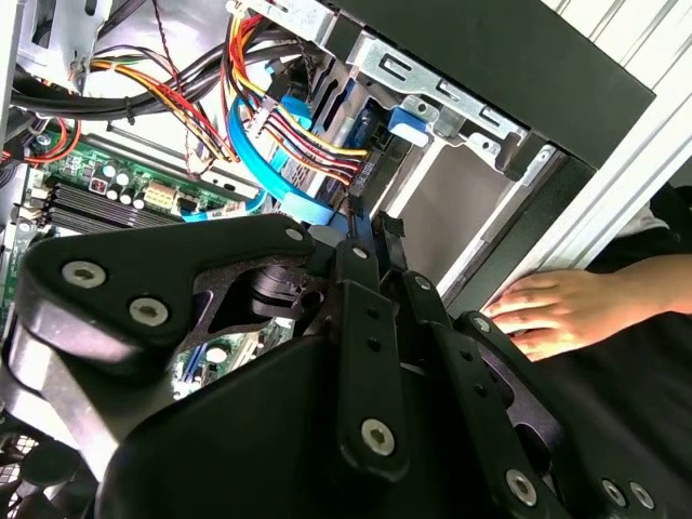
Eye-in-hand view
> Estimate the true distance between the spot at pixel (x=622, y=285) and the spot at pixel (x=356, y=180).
39.2 cm
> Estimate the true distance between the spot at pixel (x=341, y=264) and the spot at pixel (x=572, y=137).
12.9 cm
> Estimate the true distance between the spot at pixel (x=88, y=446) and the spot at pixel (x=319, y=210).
10.5 cm
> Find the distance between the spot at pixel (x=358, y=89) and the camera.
19.8 cm
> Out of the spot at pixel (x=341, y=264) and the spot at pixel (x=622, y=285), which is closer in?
the spot at pixel (x=341, y=264)
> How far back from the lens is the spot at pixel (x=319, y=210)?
15.4 cm
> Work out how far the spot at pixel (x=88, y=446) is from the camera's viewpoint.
6.5 cm
